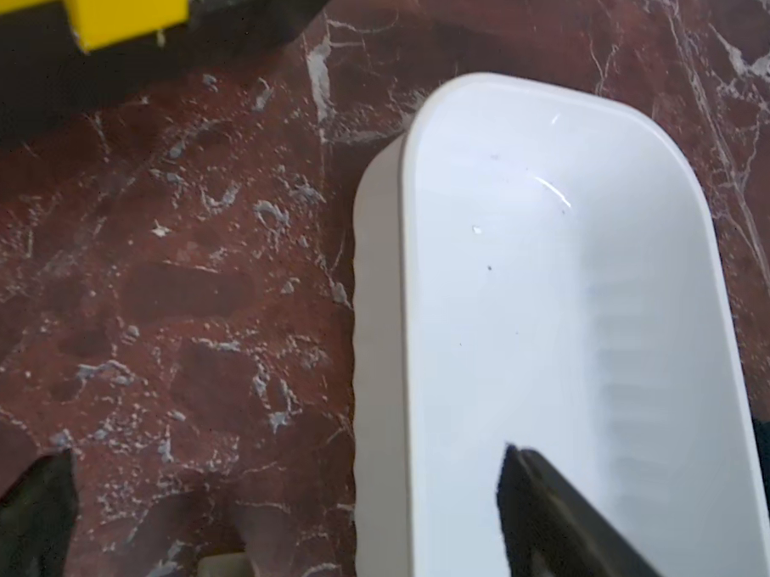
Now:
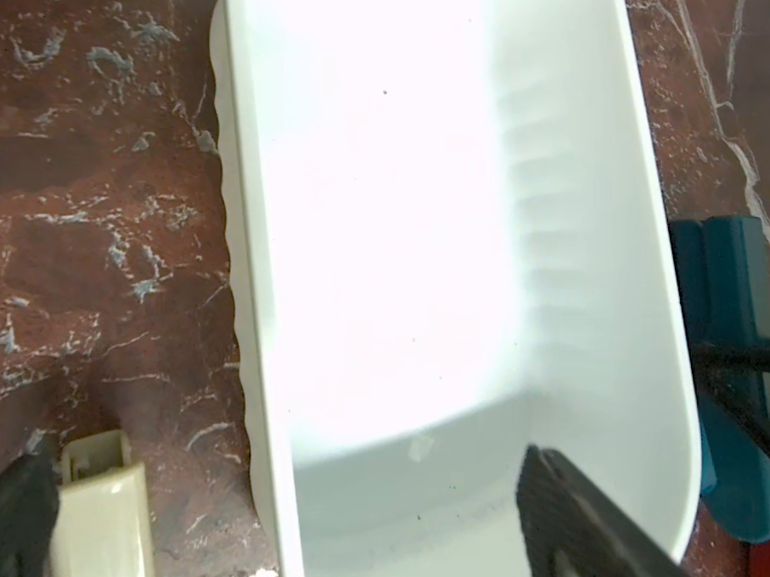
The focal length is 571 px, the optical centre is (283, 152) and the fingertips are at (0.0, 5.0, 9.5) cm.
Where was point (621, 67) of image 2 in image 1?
[707, 267]
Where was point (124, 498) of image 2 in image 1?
out of view
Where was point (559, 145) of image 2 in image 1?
[638, 339]
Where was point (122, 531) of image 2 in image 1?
out of view
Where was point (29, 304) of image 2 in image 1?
[185, 419]
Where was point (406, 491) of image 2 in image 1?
out of view
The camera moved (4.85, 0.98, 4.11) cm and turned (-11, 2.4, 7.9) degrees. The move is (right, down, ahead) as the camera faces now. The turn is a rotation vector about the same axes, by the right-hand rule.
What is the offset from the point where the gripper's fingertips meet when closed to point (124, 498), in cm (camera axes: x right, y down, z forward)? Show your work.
Same point in image 1: out of view, so can't triangulate
Estimated depth ≈ 16.0 cm
Right of the camera ≈ -4.5 cm
Down from the camera ≈ 9.1 cm
From the fingertips = (right, down, depth) - fingertips = (-4.5, 9.1, 16.0) - (0.0, 5.0, 9.5) = (-4.5, 4.1, 6.5) cm
Would the fingertips close on that exact spot? no
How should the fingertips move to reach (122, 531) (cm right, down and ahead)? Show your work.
Same point in image 1: out of view, so can't triangulate
Estimated depth ≈ 15.9 cm
Right of the camera ≈ -4.5 cm
Down from the camera ≈ 9.9 cm
From the fingertips = (right, down, depth) - fingertips = (-4.5, 9.9, 15.9) - (0.0, 5.0, 9.5) = (-4.5, 4.9, 6.4) cm
Would the fingertips close on that exact spot? no
